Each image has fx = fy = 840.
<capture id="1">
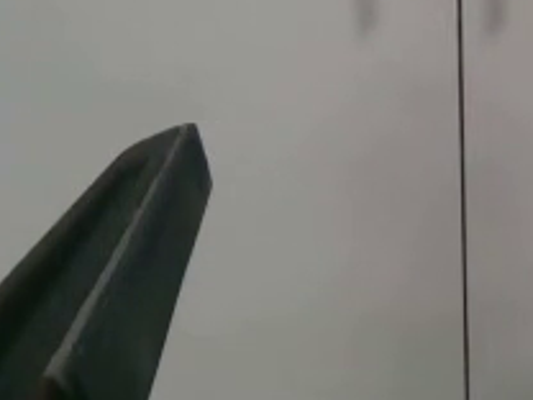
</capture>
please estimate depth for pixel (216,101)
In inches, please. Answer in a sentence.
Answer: Judging by eye, pixel (216,101) is 22.1 in from the camera.
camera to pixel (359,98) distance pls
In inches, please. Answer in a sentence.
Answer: The depth at pixel (359,98) is 21.1 in.
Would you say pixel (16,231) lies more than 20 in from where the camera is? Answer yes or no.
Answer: Yes.
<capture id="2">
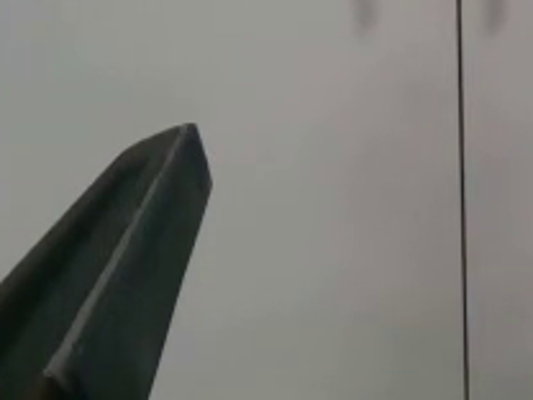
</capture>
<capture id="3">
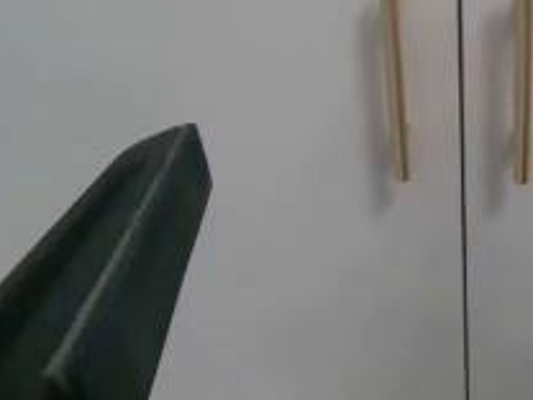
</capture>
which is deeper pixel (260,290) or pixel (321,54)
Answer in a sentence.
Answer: Given pixel (260,290) and pixel (321,54), the farther one from the lens is pixel (260,290).
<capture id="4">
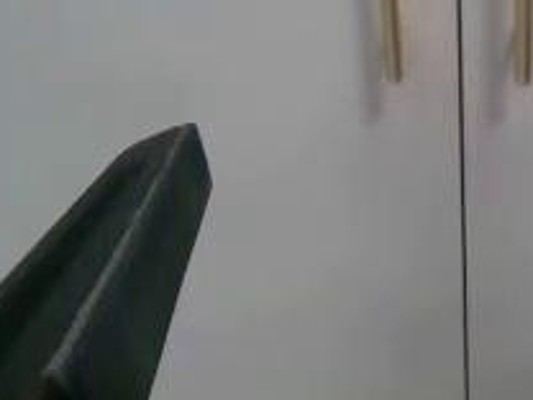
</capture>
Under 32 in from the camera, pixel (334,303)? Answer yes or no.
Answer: Yes.
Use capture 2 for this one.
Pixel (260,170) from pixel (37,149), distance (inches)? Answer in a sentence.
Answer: Pixel (260,170) and pixel (37,149) are 6.0 in apart.
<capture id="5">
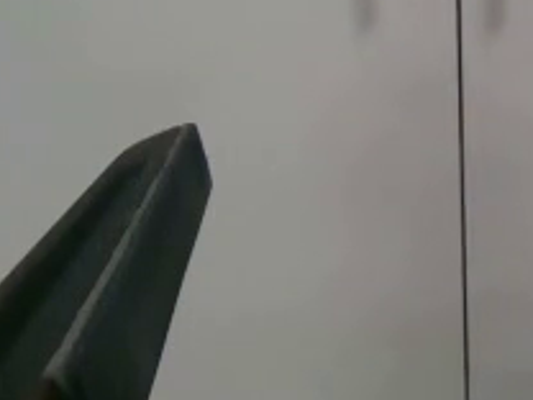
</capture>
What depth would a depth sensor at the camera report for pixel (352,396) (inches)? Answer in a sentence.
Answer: Pixel (352,396) is at a depth of 27.7 in.
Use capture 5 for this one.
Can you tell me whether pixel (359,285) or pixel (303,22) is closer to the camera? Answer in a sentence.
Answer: Of pixel (359,285) and pixel (303,22), nearest the camera position is pixel (303,22).
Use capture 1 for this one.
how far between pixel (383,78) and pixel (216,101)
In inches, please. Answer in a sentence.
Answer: The direct distance between pixel (383,78) and pixel (216,101) works out to 4.4 in.
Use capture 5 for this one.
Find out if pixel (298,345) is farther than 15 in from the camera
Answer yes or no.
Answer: Yes.
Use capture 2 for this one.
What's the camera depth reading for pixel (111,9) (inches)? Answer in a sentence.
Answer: Seen from the camera, pixel (111,9) lies at a depth of 21.2 in.
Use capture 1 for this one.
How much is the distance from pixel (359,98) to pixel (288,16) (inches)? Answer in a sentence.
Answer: The 3D distance between pixel (359,98) and pixel (288,16) comes to 2.7 in.
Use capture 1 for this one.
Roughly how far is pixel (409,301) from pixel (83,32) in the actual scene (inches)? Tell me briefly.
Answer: Straight-line distance, pixel (409,301) to pixel (83,32): 11.5 in.
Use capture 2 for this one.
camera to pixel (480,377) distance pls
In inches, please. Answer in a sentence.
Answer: The distance between the lens and pixel (480,377) is 26.1 in.
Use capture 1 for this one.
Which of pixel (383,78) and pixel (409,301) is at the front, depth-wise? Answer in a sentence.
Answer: For pixel (383,78) versus pixel (409,301), closer to the camera is pixel (383,78).
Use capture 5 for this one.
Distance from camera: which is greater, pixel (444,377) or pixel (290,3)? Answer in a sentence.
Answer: Between pixel (444,377) and pixel (290,3), the one lying at greater depth is pixel (444,377).
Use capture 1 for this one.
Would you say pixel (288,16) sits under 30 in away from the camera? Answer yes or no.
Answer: Yes.
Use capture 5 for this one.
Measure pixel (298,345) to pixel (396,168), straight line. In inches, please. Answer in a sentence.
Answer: The distance of pixel (298,345) from pixel (396,168) is about 7.6 in.
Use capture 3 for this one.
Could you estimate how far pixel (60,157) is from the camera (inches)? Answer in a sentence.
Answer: In camera coordinates, pixel (60,157) has a depth of 24.3 in.
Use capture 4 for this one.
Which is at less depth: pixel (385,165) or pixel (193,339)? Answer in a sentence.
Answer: Checking pixel (385,165) against pixel (193,339), the one with less depth is pixel (385,165).
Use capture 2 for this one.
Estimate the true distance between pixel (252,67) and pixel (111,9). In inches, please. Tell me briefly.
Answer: Straight-line distance, pixel (252,67) to pixel (111,9): 3.5 in.
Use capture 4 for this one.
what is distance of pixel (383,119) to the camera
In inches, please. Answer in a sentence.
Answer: The photo places pixel (383,119) at a depth of 21.2 in.
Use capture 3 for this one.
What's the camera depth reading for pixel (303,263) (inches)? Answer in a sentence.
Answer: Measured from the camera, pixel (303,263) is 24.6 in away.
